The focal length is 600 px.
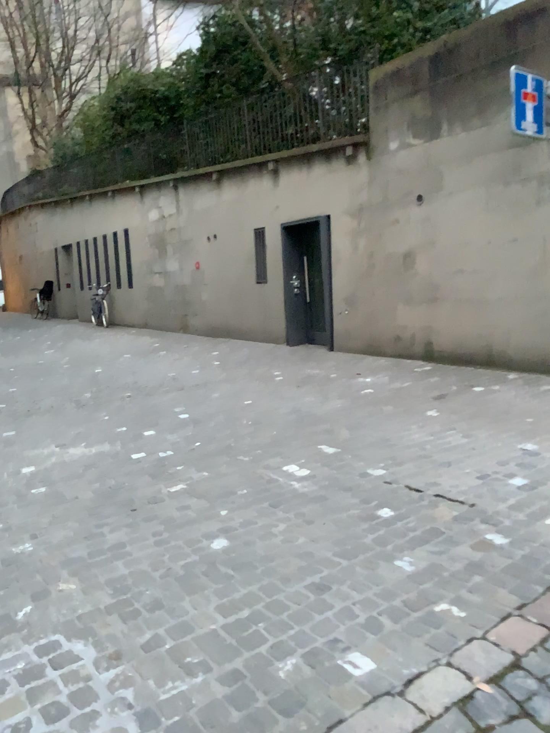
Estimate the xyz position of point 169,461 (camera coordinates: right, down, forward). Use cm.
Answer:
(-73, 71, 422)

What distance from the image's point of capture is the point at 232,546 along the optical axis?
2824 millimetres

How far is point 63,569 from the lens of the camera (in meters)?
2.76

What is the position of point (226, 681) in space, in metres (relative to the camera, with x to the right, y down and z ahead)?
(-0.15, 1.02, 1.91)

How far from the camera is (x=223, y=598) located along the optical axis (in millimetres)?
2385

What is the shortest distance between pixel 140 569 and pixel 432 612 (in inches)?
49.8

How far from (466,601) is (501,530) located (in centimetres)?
61

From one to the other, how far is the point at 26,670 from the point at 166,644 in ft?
1.55

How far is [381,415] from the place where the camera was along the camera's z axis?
4809mm

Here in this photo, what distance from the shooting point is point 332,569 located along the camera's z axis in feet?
8.34

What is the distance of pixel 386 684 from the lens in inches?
72.4

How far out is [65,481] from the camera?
400 centimetres

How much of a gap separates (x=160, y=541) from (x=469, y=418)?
258 centimetres

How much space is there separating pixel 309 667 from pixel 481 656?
55 centimetres

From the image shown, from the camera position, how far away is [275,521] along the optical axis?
307 cm

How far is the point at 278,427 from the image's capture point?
478cm

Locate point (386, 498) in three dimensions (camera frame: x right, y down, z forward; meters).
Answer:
(0.60, 0.74, 3.21)
